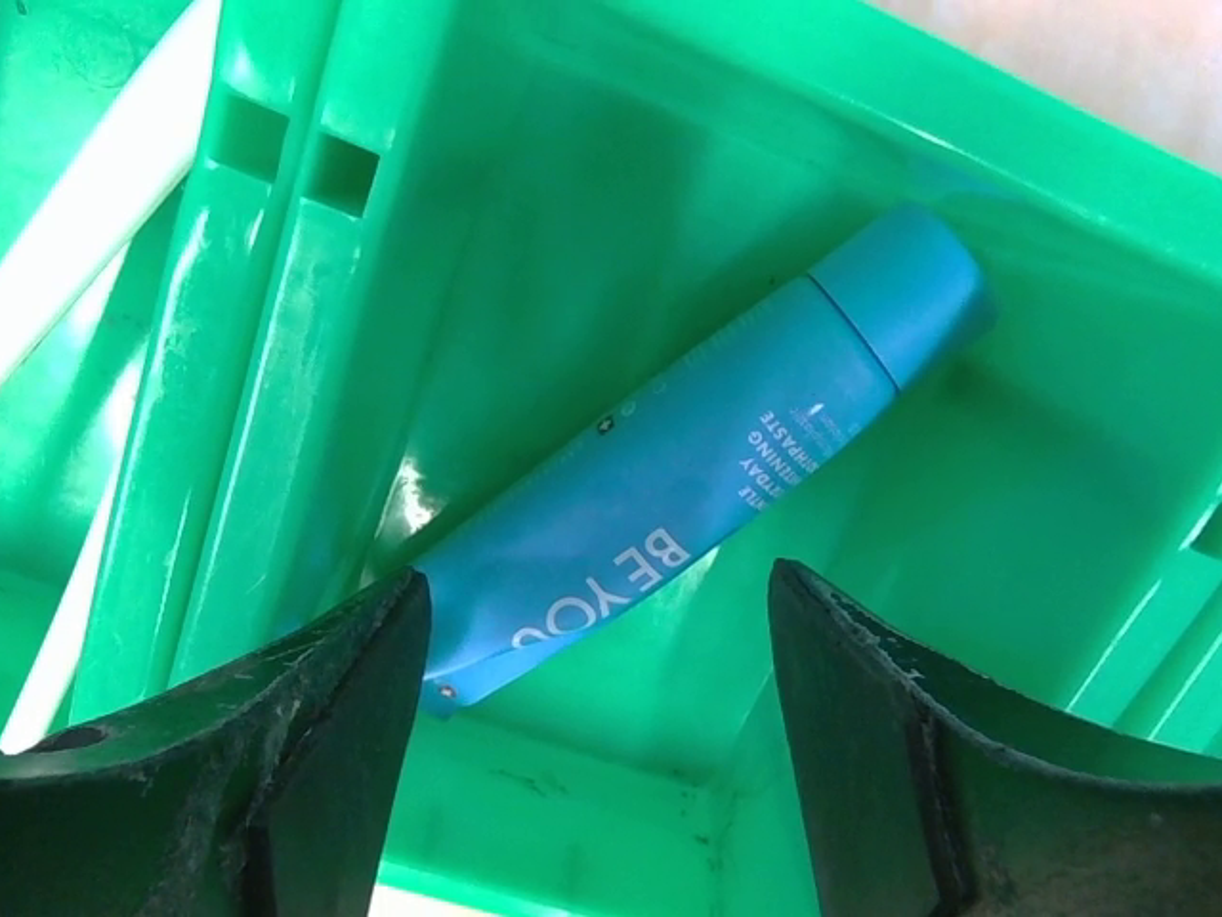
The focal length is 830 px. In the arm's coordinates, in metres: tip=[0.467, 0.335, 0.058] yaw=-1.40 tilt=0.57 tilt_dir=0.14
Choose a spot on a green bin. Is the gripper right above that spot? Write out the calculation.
Green bin: at (512, 182)
Spot straight below the gripper: (595, 577)
Error right in the picture ≈ -0.015 m
Error up in the picture ≈ 0.067 m
Picture right, in the arm's axes = (cos(yaw), sin(yaw)) = (cos(-1.40), sin(-1.40)) = (0.170, -0.985)
Picture up, in the arm's axes = (-sin(yaw), cos(yaw)) = (0.985, 0.170)
Move = error right × picture right + error up × picture up = -0.015 × (0.170, -0.985) + 0.067 × (0.985, 0.170) = (0.063, 0.026) m
Target = tip + move = (0.467, 0.335) + (0.063, 0.026) = (0.530, 0.361) m
Length of the move = √(0.063² + 0.026²) = 0.068 m
Lined up (within 0.02 m)? 0.068 ≥ 0.02, so no
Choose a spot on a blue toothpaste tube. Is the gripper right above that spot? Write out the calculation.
Blue toothpaste tube: at (680, 463)
Spot straight below the gripper: (595, 577)
Error right in the picture ≈ 0.015 m
Error up in the picture ≈ 0.022 m
Picture right, in the arm's axes = (cos(yaw), sin(yaw)) = (cos(-1.40), sin(-1.40)) = (0.170, -0.985)
Picture up, in the arm's axes = (-sin(yaw), cos(yaw)) = (0.985, 0.170)
Move = error right × picture right + error up × picture up = 0.015 × (0.170, -0.985) + 0.022 × (0.985, 0.170) = (0.024, -0.011) m
Target = tip + move = (0.467, 0.335) + (0.024, -0.011) = (0.491, 0.324) m
Length of the move = √(0.024² + (-0.011)²) = 0.026 m
Lined up (within 0.02 m)? 0.026 ≥ 0.02, so no
